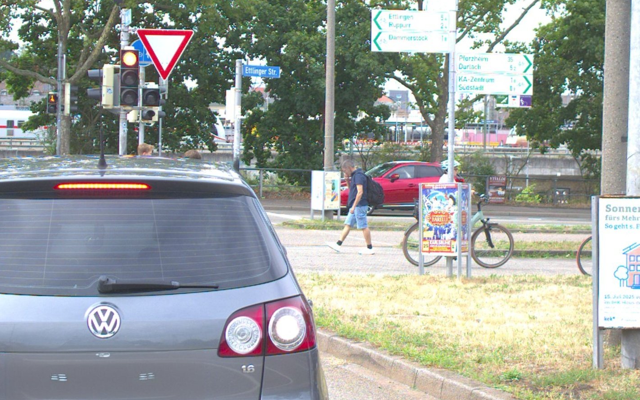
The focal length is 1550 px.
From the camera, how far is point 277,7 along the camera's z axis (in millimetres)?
46358

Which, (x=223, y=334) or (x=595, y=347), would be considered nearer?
(x=223, y=334)

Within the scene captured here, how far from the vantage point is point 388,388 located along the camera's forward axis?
419 inches

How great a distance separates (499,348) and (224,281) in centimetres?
525

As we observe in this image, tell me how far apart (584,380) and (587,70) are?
1614 inches

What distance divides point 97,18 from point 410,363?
1451 inches

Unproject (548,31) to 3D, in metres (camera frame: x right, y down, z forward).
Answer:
(7.95, -5.80, 54.04)

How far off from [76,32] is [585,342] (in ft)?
113

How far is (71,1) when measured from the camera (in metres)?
44.6

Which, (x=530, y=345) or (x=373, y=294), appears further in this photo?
(x=373, y=294)

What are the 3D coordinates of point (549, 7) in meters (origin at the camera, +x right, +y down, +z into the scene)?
(7.12, -5.95, 48.22)

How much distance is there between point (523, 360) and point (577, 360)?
0.38m

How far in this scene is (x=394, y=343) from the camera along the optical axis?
11.9 m

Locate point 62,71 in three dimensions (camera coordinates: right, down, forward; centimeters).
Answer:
(-796, -395, 4768)

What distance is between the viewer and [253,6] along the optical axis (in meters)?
44.5

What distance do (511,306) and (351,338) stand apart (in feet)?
12.5

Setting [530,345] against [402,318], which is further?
[402,318]

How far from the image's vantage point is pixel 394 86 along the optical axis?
4800 centimetres

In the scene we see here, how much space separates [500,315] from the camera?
1455 cm

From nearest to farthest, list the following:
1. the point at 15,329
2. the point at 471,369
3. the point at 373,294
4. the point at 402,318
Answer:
1. the point at 15,329
2. the point at 471,369
3. the point at 402,318
4. the point at 373,294

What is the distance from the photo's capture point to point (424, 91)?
48.7 meters

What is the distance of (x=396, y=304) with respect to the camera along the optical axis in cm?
1531

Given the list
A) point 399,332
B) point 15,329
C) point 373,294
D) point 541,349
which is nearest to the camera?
point 15,329
